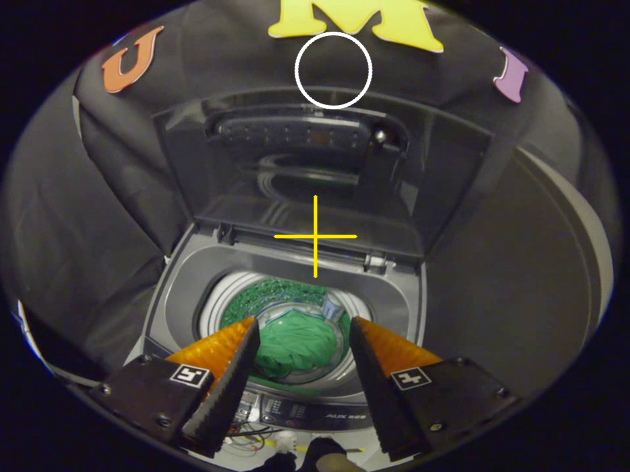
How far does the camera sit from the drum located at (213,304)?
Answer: Relative to the camera, the drum located at (213,304) sits at a depth of 30.3 centimeters.
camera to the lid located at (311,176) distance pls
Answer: The image puts the lid located at (311,176) at a depth of 21.1 centimeters.
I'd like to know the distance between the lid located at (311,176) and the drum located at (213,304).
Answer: The estimated distance from the drum located at (213,304) to the lid located at (311,176) is 27.4 centimeters.
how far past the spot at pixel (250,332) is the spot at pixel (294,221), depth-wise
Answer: From the viewpoint, the spot at pixel (294,221) is farther than the spot at pixel (250,332) by approximately 14.8 centimeters.
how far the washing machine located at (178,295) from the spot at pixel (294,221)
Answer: The direct distance between the washing machine located at (178,295) and the spot at pixel (294,221) works out to 21.5 centimeters.
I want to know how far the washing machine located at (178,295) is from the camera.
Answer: The range from the camera to the washing machine located at (178,295) is 25.2 centimeters.
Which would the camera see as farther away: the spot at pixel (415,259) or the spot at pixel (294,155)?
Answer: Between the spot at pixel (415,259) and the spot at pixel (294,155), the object deeper in the scene is the spot at pixel (415,259).
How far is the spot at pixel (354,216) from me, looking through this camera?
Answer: The estimated depth of the spot at pixel (354,216) from the camera is 24.8 centimeters.
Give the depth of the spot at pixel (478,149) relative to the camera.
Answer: Along the camera's viewing axis, the spot at pixel (478,149) is 13.9 centimeters out.
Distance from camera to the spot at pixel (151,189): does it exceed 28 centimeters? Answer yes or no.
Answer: yes
